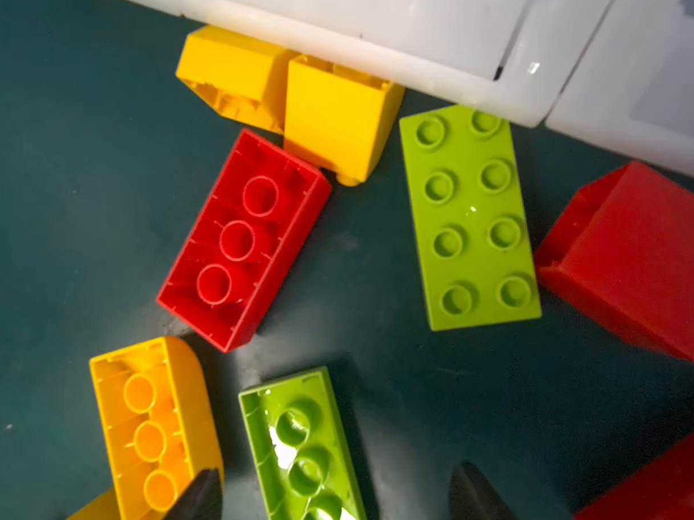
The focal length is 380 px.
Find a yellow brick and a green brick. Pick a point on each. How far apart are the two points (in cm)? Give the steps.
Yellow brick: at (234, 68), depth ≈ 12.1 cm
Green brick: at (479, 281), depth ≈ 11.6 cm
Offset across the image ≈ 9.8 cm
Depth offset = 12.1 - 11.6 = 0.5 cm
Total distance = sqrt(offset across the image^2 + depth offset^2) = sqrt(9.8^2 + 0.5^2) = 9.8 cm
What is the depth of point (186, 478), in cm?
13.3
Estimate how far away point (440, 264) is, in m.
0.12
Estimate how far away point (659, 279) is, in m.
0.10
